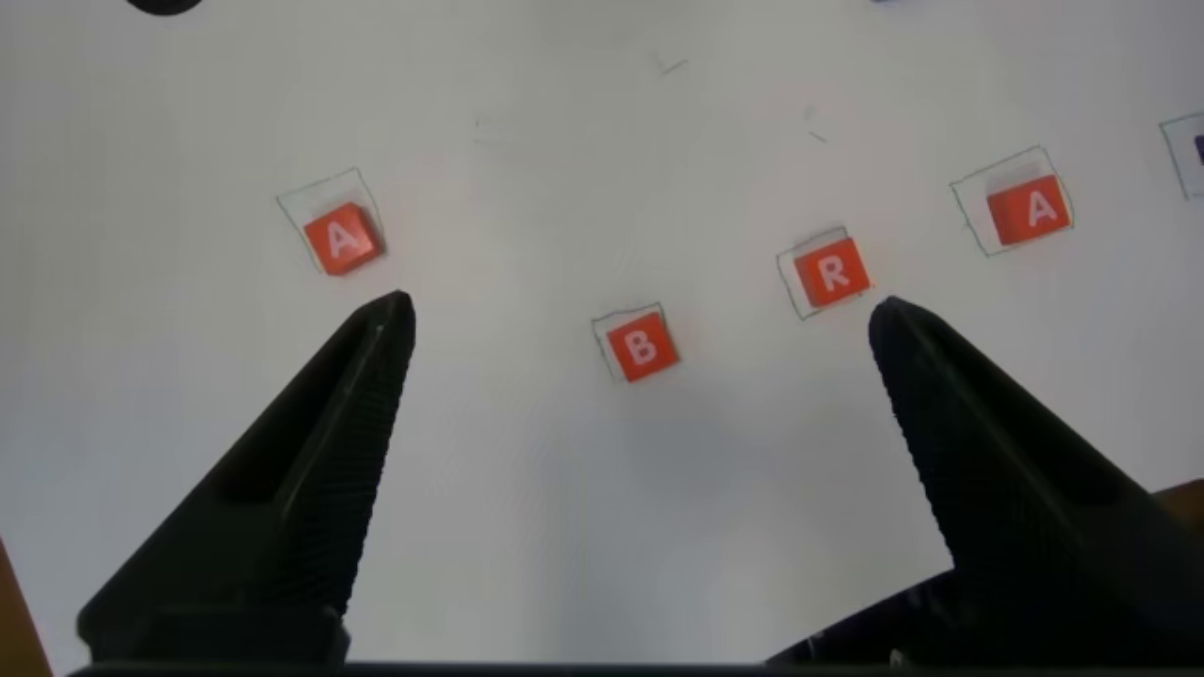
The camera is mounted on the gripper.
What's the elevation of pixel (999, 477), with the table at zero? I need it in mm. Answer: Its height is 257mm.
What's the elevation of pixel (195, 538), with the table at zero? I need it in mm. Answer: Its height is 271mm.
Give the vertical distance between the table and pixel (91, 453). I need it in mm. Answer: Its height is 0mm.
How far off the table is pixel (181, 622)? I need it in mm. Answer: It's 279mm up.
